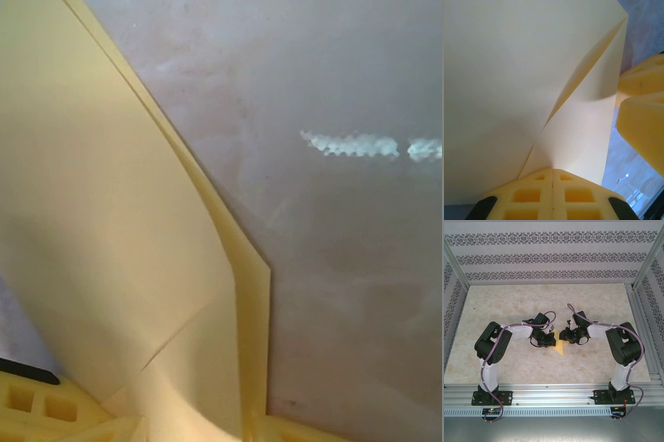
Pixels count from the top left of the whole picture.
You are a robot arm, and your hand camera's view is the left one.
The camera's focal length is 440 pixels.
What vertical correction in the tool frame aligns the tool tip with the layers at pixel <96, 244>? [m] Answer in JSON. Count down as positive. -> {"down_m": -0.028}
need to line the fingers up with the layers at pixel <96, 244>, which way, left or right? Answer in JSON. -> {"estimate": "left"}
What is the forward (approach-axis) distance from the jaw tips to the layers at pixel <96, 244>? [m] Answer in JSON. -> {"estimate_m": 0.039}
